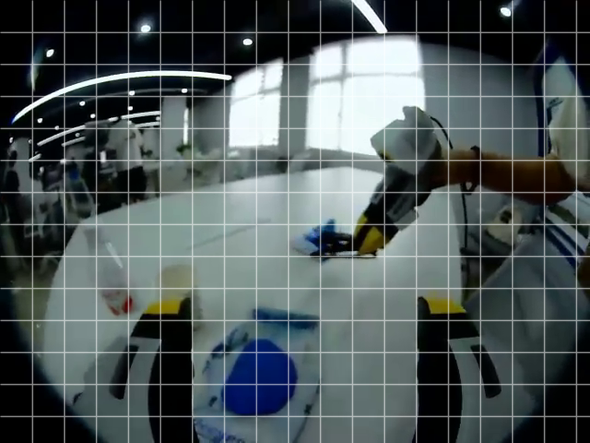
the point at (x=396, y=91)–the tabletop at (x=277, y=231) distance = 2.36m.
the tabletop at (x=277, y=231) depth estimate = 0.54m.
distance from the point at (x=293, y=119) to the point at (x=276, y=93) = 0.72m.
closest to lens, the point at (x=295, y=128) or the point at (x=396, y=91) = The point at (x=396, y=91).
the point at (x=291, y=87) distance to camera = 2.73m.
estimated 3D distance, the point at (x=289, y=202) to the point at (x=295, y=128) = 2.51m.
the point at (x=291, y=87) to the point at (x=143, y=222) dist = 3.09m.
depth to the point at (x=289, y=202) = 0.79m.
